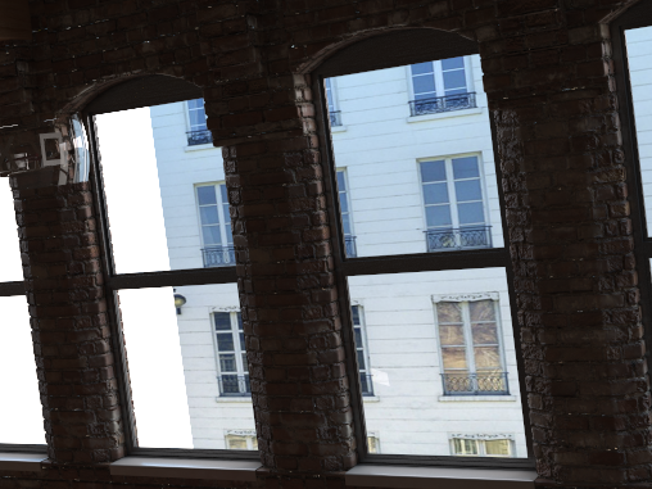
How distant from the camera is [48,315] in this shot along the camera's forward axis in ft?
21.2

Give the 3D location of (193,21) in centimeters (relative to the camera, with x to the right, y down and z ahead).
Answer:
(-68, -114, 575)

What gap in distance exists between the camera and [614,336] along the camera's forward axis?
16.8ft

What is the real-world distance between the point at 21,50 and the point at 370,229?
2.18 metres

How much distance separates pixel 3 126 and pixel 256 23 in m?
2.26

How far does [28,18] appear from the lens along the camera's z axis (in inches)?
244

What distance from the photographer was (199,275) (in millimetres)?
6178

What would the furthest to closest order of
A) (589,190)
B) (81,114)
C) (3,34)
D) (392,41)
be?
(81,114)
(3,34)
(392,41)
(589,190)

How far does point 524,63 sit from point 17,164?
2.47 metres

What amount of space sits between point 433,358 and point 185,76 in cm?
190

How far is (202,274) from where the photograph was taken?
6172mm

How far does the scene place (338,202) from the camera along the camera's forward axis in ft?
19.0

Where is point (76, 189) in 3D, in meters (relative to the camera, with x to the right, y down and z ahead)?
(-1.41, -0.31, 6.34)

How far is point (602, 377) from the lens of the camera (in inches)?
203

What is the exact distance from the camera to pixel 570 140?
16.6ft

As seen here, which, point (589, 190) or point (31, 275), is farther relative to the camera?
point (31, 275)

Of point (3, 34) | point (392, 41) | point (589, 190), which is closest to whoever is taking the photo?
point (589, 190)

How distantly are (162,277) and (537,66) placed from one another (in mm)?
2406

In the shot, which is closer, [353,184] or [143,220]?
[353,184]

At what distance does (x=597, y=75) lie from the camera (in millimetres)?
4946

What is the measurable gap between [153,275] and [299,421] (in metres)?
1.20

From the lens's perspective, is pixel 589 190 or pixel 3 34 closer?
pixel 589 190

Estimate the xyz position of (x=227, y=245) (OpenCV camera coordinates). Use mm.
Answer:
(-531, 7, 6122)
